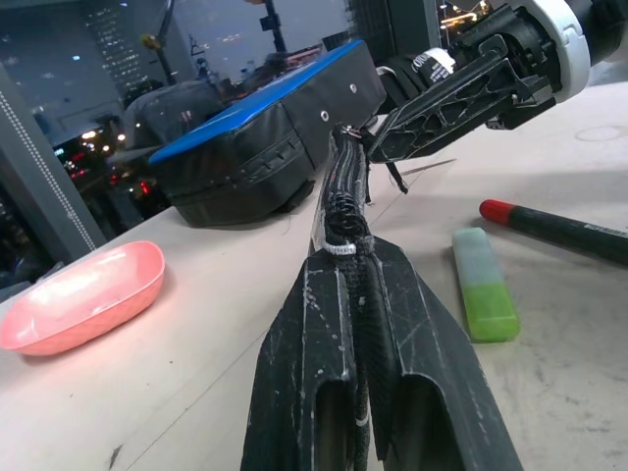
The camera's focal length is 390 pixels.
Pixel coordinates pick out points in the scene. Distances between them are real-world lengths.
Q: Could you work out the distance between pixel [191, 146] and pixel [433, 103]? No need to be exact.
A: roughly 307 mm
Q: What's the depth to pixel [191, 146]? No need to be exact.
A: Somewhere near 415 mm.
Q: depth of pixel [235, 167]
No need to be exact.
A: 407 mm from the camera.
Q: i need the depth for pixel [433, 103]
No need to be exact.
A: 172 mm, roughly.
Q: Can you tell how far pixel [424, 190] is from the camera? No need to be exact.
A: 410 mm or so.
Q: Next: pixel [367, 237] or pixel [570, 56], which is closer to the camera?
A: Pretty sure it's pixel [367, 237].
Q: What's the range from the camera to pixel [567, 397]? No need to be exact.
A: Its depth is about 173 mm.
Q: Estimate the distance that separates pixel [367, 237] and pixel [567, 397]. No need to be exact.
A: I'd say 151 mm.
